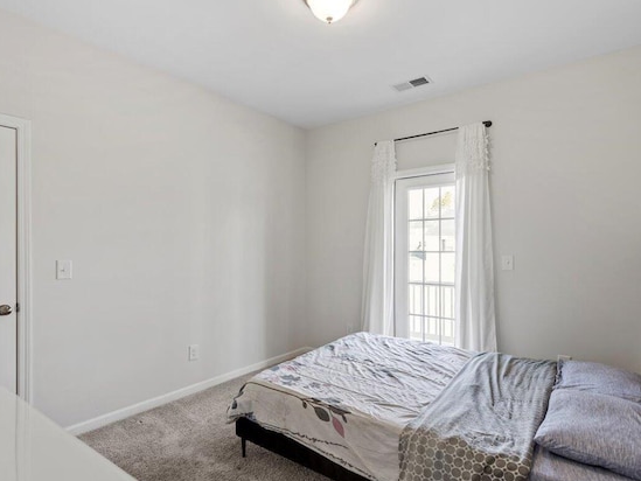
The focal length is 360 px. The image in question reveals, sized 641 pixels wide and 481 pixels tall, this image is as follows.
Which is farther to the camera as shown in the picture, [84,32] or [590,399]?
[84,32]

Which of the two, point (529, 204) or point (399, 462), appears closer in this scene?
point (399, 462)

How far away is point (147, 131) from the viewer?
2845 mm

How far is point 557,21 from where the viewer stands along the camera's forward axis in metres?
2.25

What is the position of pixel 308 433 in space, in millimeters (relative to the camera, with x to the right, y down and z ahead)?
(-61, 1018, 1881)

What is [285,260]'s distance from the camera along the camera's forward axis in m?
4.11

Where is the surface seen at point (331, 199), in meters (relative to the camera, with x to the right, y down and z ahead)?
(0.12, -0.48, 4.14)

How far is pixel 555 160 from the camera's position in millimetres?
2813

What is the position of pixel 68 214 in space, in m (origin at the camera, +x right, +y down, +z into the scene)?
(-1.70, -0.18, 2.42)

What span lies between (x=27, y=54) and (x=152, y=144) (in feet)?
2.91

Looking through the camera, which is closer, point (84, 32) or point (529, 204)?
point (84, 32)

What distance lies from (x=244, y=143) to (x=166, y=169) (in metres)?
0.94

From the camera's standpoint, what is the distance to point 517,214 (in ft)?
9.74

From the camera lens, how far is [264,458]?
2.19 metres

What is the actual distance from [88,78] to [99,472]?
2694mm

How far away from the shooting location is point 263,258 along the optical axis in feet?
12.6

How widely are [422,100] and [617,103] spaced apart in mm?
1513

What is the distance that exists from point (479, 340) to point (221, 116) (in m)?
3.08

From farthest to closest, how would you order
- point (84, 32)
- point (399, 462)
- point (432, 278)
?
1. point (432, 278)
2. point (84, 32)
3. point (399, 462)

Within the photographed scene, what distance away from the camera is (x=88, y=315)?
252 centimetres

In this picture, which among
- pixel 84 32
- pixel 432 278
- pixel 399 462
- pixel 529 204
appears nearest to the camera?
pixel 399 462

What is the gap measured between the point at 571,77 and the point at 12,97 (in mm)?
3914

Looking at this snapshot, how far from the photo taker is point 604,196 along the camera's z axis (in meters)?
2.63
